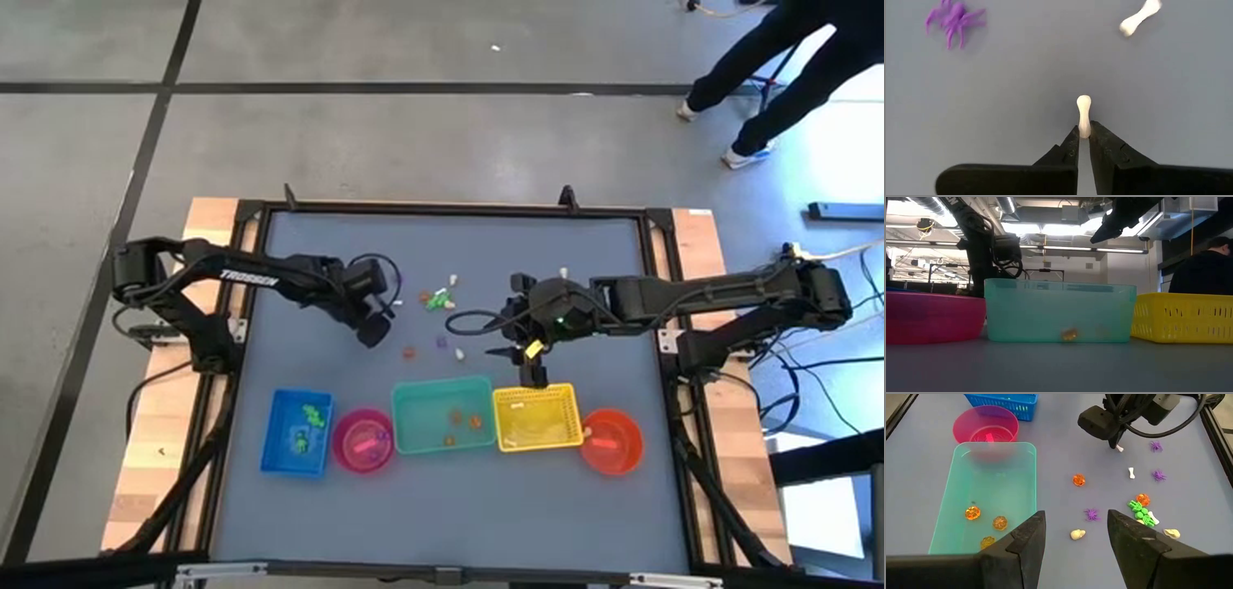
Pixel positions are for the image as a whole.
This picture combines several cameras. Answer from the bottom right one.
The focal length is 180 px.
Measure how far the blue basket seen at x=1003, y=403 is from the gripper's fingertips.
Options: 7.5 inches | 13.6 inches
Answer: 13.6 inches
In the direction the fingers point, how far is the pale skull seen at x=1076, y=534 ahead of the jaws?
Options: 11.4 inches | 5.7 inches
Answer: 5.7 inches
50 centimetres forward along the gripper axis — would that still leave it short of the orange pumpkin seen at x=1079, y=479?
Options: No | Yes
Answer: No
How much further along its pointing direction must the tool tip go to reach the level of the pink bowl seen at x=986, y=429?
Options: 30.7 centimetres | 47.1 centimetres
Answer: 30.7 centimetres
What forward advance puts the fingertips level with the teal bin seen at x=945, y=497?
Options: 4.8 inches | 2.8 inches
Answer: 4.8 inches
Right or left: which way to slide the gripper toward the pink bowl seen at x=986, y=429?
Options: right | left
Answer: left
